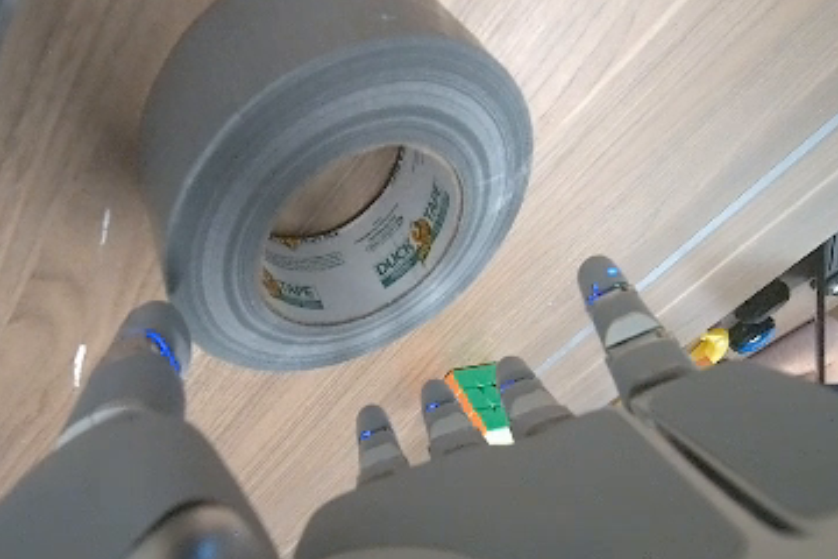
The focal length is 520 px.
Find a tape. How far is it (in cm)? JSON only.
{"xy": [322, 71], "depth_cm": 13.3}
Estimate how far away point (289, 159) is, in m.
0.147
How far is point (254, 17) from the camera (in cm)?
14.8
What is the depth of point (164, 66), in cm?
16.5
